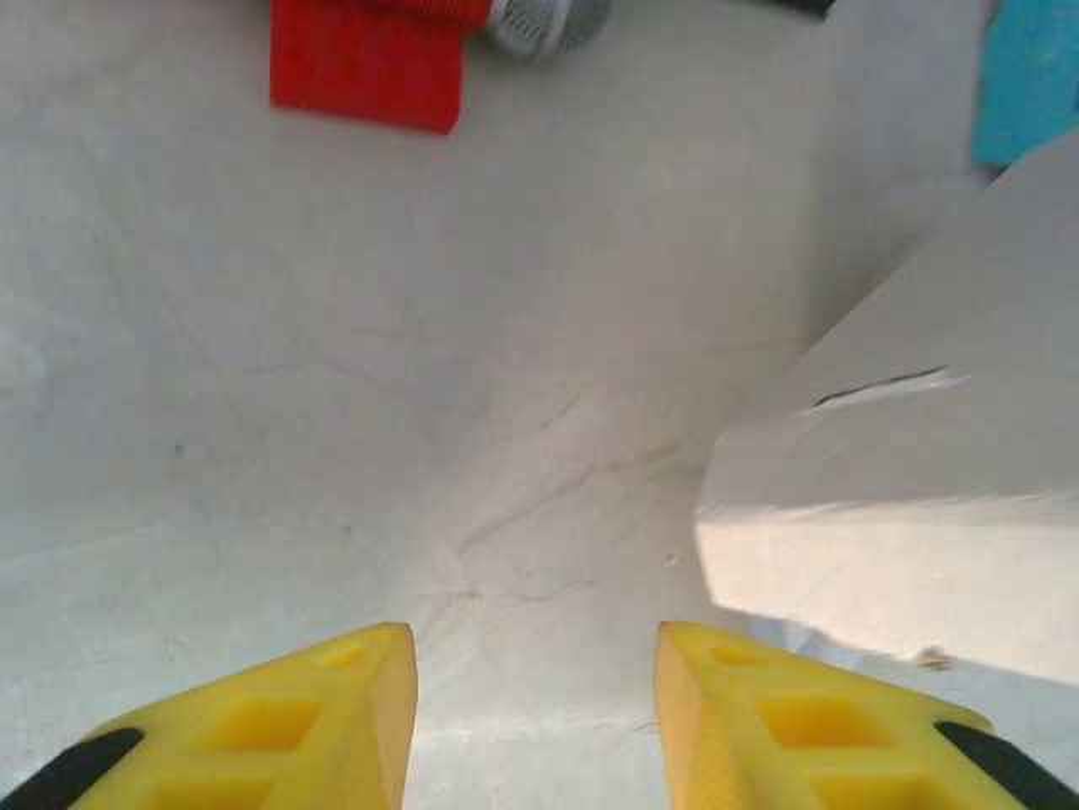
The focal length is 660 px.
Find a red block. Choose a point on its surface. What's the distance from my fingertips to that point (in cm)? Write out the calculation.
Where the fingertips would meet: at (535, 657), depth ≈ 9.3 cm
Red block: at (349, 59), depth ≈ 21.7 cm
Forward = object depth - fingertip depth = 21.7 - 9.3 = 12.4 cm
Right of the fingertips ≈ -6.0 cm
Down from the fingertips ≈ -15.0 cm
Straight-line distance = √(forward² + right² + down²) = √(12.4² + (-6.0)² + (-15.0)²) = 20.4 cm
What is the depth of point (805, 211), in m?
0.314
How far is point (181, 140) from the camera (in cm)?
21.8
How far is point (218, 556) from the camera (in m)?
0.219
